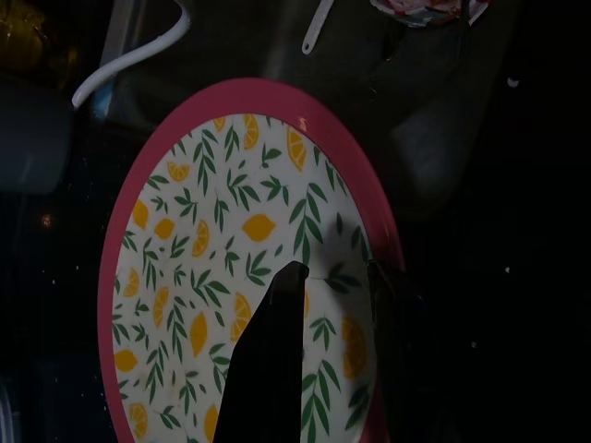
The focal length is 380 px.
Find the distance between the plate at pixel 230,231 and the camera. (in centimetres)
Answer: 18.3 centimetres.
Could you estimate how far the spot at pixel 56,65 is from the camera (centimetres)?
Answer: 40.1 centimetres.
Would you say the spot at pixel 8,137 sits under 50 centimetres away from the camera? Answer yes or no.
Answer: Yes.
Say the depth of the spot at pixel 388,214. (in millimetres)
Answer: 115 millimetres.
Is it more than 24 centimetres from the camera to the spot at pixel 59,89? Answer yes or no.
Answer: Yes.
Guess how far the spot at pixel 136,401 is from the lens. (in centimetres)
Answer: 21.6 centimetres.
